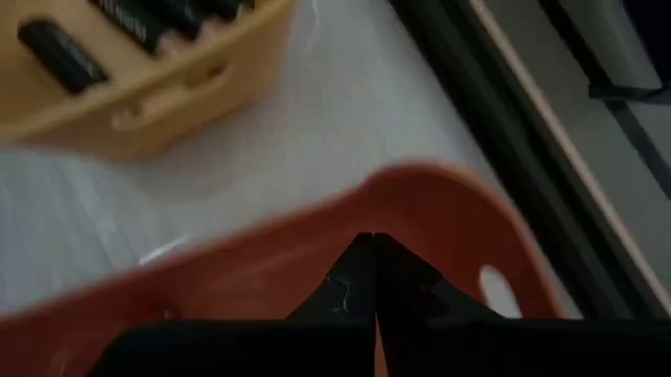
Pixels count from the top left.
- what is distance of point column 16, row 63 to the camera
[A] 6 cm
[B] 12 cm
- [B] 12 cm
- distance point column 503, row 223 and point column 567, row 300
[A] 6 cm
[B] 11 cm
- [A] 6 cm
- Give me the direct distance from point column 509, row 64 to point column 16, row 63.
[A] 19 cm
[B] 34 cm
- [A] 19 cm
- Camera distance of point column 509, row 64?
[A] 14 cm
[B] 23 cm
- [A] 14 cm
